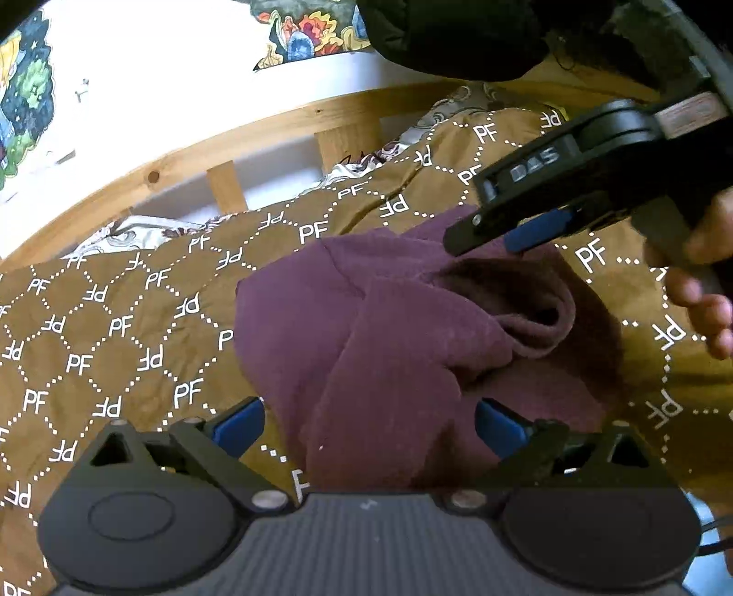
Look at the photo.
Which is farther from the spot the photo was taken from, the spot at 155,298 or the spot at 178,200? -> The spot at 178,200
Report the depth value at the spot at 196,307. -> 0.329 m
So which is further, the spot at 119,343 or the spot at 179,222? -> The spot at 179,222
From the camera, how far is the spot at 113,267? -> 0.360 m
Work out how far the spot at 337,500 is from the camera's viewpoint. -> 0.061 m
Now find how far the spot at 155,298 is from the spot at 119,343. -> 0.067 m
